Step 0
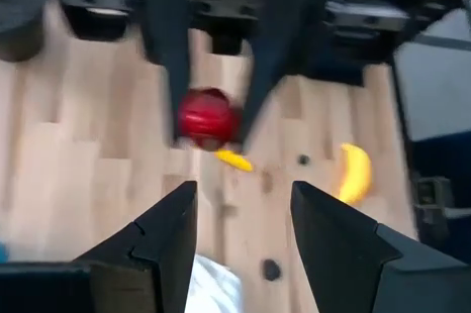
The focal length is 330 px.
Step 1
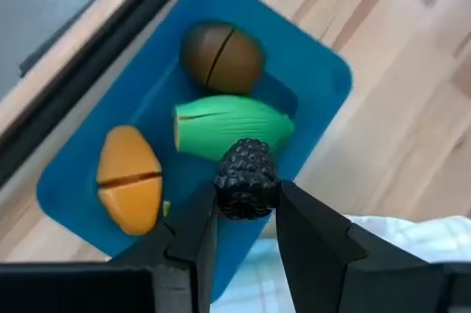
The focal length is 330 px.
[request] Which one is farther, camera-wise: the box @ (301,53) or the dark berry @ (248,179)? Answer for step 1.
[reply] the box
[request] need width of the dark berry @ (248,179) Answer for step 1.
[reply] roughly 20 mm
